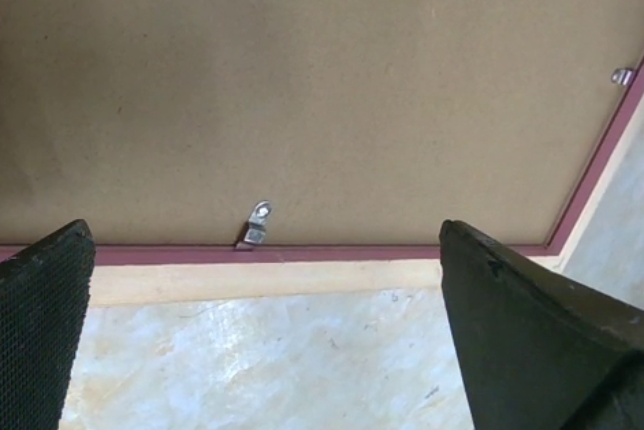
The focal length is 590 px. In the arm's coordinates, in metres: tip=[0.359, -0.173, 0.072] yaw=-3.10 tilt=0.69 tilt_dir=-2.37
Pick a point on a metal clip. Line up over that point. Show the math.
Metal clip: at (250, 241)
Where the gripper would land: (182, 162)
Offset right in the picture ≈ 0.026 m
Offset up in the picture ≈ -0.040 m
Picture right, in the arm's axes = (cos(yaw), sin(yaw)) = (cos(-3.10), sin(-3.10)) = (-0.999, -0.042)
Picture up, in the arm's axes = (-sin(yaw), cos(yaw)) = (0.042, -0.999)
Move = offset right × picture right + offset up × picture up = 0.026 × (-0.999, -0.042) + (-0.040) × (0.042, -0.999) = (-0.028, 0.039) m
Goal = tip + move = (0.359, -0.173) + (-0.028, 0.039) = (0.331, -0.134) m
Length of the move = √((-0.028)² + 0.039²) = 0.048 m
Lined up already (within 0.02 m)? 0.048 ≥ 0.02, so no
